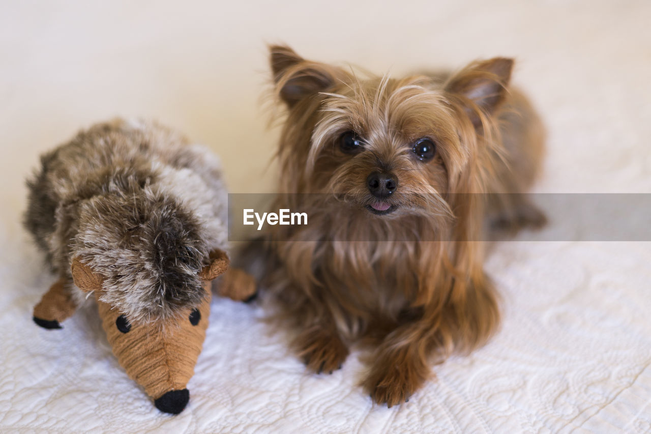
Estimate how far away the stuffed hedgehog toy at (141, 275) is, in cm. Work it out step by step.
Opposite edges: (160, 125), (160, 411)
Physical size ≈ 16.3 cm
Apparent size = 411 - 125 = 286 px
Focal length ≈ 1000 px
Distance from the camera = focal length * physical size / apparent size = 1000 * 16.3 / 286 = 57.0 cm
